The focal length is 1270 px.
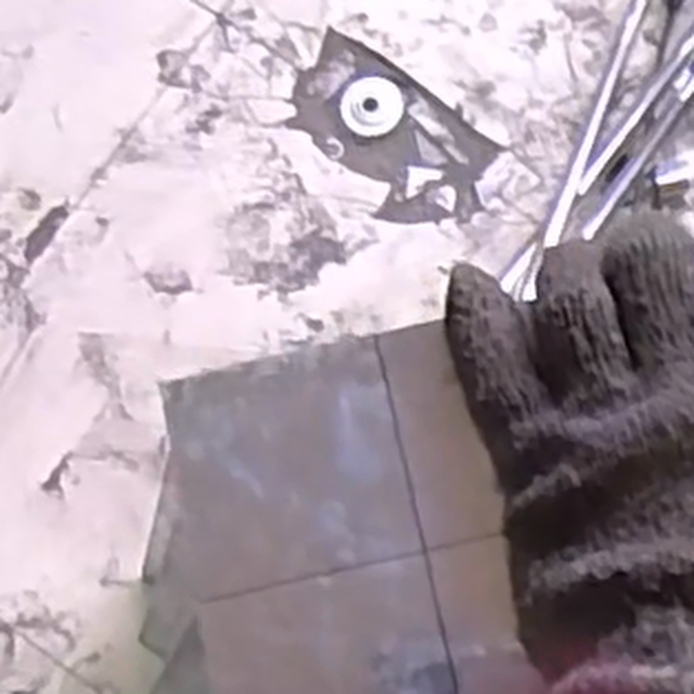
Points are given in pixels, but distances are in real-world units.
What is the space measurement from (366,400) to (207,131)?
885 mm

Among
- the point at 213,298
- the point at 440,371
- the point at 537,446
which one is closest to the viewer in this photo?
the point at 537,446

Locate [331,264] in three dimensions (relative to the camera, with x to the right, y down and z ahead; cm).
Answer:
(-1.5, -7.8, 121.9)

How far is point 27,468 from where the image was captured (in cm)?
118.1

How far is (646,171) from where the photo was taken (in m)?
1.219

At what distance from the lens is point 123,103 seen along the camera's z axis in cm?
124.2

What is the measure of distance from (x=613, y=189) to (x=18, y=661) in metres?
0.702

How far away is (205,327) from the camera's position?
1212mm

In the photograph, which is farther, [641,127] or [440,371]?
[641,127]

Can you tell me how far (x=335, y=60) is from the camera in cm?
125.1

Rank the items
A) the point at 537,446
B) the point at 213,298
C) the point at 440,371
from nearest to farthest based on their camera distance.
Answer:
1. the point at 537,446
2. the point at 440,371
3. the point at 213,298

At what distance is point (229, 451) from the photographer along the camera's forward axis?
39.2 cm

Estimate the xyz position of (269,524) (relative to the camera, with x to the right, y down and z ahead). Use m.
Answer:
(-0.024, 0.054, 0.386)

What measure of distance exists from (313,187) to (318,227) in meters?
0.039

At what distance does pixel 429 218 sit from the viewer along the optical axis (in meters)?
1.231

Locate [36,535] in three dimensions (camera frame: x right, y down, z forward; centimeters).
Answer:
(-28.8, 17.5, 117.0)

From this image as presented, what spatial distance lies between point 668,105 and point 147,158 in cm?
50.3

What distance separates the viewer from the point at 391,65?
1251 mm

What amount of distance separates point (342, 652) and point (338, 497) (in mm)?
46

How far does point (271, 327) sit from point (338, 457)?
827mm

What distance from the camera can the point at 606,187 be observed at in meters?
1.201

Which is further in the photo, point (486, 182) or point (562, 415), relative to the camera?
point (486, 182)

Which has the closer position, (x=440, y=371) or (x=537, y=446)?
(x=537, y=446)
